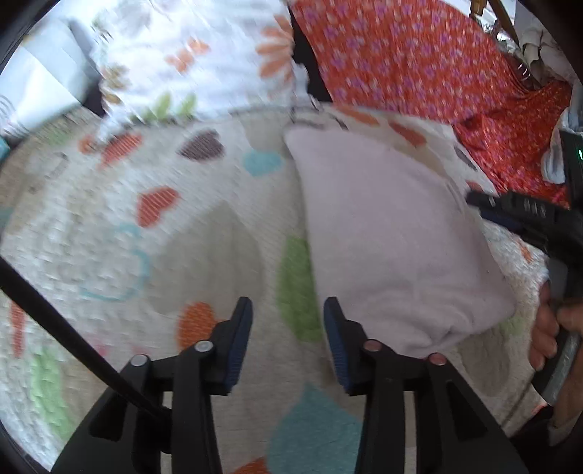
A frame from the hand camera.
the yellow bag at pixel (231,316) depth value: No yellow bag visible.
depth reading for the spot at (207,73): 27.7 cm.
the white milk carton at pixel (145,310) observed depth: Not in the image.
